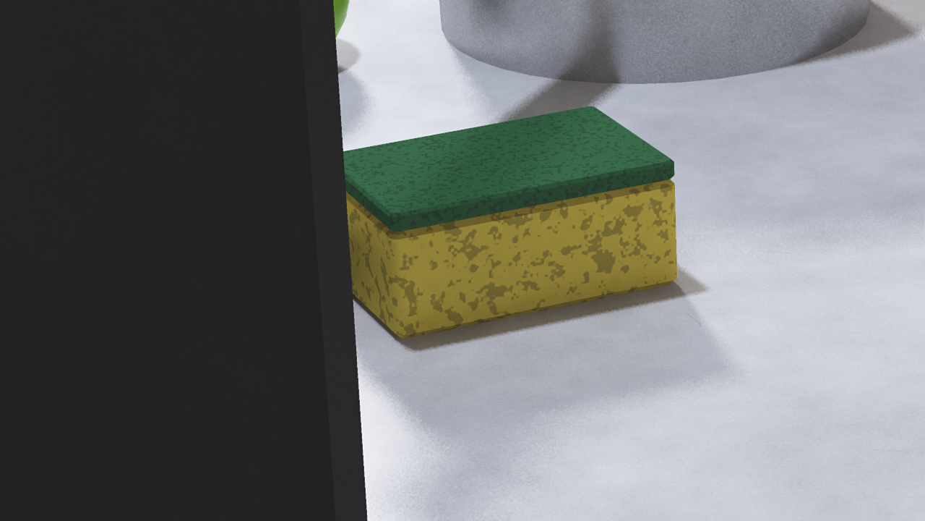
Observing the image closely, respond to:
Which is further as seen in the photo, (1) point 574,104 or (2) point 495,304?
(1) point 574,104

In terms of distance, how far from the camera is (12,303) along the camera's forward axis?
62.6 centimetres

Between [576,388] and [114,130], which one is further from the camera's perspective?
[576,388]

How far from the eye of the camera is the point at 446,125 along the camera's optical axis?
1152 millimetres

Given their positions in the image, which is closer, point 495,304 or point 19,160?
point 19,160

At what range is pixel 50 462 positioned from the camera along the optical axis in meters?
0.633

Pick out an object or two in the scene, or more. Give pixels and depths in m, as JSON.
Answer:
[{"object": "sponge", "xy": [507, 220], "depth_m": 0.973}]

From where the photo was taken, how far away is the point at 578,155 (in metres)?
0.997

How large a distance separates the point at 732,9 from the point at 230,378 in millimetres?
616

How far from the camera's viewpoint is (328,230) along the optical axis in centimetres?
56.3

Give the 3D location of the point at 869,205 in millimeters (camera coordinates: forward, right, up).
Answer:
(1059, 132, 18)

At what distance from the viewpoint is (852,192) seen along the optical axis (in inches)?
42.15

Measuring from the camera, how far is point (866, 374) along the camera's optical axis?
93.4 centimetres

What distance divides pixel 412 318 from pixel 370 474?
0.306 ft

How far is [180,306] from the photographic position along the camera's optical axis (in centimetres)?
59.1

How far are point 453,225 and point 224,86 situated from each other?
0.405 metres

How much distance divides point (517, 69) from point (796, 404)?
0.316m

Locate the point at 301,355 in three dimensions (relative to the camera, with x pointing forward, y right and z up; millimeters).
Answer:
(573, -28, -17)
